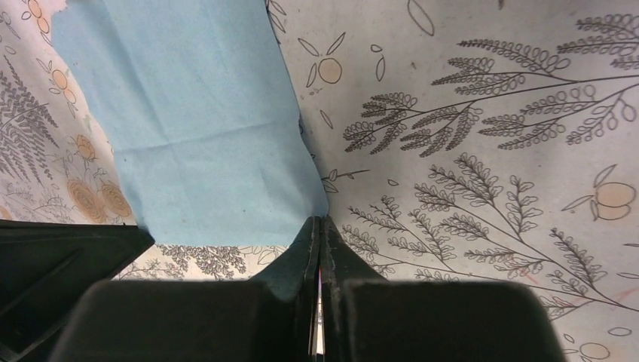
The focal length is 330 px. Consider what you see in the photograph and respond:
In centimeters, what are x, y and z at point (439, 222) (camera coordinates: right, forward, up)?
(4.6, 12.9, -1.5)

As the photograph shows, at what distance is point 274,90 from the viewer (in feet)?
0.43

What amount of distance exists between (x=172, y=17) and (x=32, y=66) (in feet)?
0.42

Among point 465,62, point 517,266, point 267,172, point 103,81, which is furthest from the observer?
point 103,81

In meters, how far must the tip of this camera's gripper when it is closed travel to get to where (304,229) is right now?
0.03

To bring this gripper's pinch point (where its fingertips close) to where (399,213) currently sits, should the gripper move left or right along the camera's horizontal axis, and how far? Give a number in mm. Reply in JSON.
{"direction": "right", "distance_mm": 33}

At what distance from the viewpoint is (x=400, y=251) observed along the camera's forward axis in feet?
0.47

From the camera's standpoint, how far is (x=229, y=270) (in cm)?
20.7

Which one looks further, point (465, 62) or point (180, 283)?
point (465, 62)

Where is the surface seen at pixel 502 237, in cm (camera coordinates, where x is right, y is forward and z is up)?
(6.7, 12.0, -2.0)

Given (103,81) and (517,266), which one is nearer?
(517,266)

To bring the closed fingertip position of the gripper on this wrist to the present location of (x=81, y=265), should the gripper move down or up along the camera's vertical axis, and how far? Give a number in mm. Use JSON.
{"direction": "down", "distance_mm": 27}

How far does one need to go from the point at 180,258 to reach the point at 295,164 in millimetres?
134

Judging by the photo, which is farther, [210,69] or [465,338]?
[210,69]

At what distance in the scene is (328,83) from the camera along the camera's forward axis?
121 millimetres

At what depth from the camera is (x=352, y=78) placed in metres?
0.12

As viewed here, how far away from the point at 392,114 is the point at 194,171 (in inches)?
4.35

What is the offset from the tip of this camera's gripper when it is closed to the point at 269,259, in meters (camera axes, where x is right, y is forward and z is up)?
(-0.030, 0.036, -0.024)

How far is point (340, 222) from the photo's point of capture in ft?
0.49

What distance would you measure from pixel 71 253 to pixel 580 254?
0.787 feet

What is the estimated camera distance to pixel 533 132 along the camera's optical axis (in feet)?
0.33

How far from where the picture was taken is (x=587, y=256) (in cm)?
11.1

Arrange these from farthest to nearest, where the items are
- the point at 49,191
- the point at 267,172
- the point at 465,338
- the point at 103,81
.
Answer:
the point at 49,191 → the point at 103,81 → the point at 267,172 → the point at 465,338

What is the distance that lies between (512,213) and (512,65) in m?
0.05

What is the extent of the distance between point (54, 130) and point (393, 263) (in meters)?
0.24

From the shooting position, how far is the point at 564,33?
0.284ft

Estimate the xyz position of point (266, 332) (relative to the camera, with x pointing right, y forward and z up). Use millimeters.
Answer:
(-6, 35, -16)
